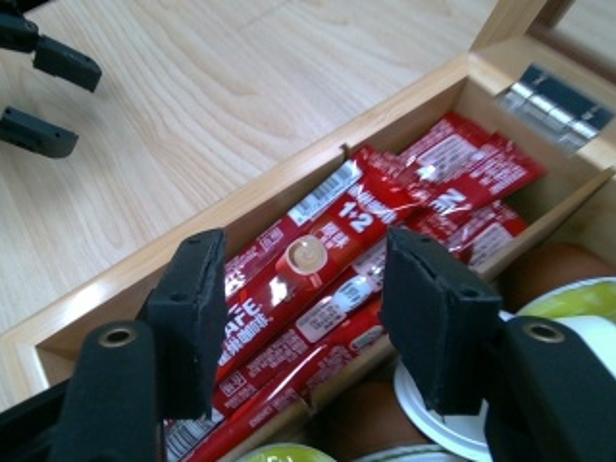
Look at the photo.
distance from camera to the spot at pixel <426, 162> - 0.190 meters
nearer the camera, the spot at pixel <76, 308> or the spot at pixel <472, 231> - the spot at pixel <76, 308>
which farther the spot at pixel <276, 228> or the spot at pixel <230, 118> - the spot at pixel <230, 118>
